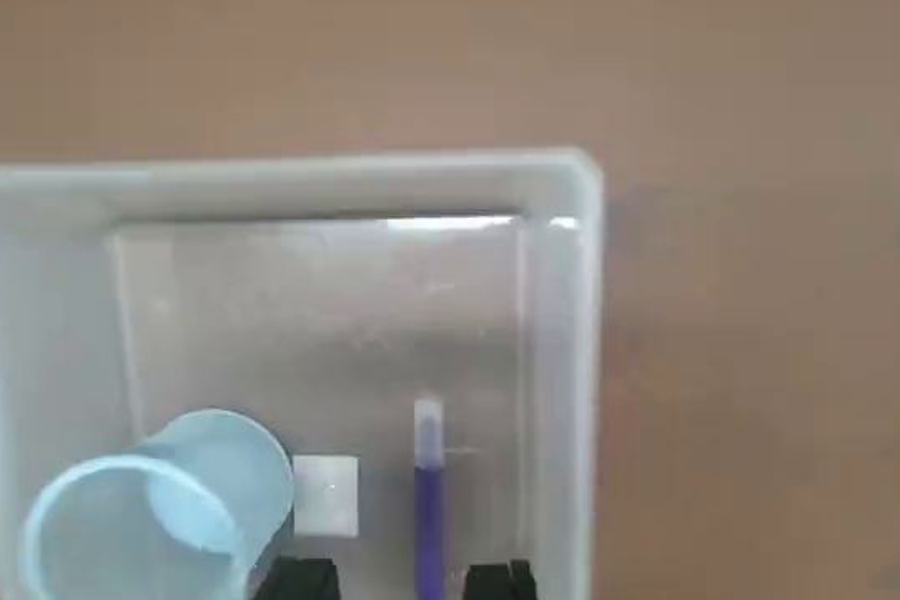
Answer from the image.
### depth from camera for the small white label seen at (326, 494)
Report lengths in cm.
35.5 centimetres

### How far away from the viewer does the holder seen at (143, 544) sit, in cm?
34.7 centimetres

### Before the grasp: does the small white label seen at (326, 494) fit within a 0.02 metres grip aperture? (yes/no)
No

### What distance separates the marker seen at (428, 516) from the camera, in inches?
13.9 inches

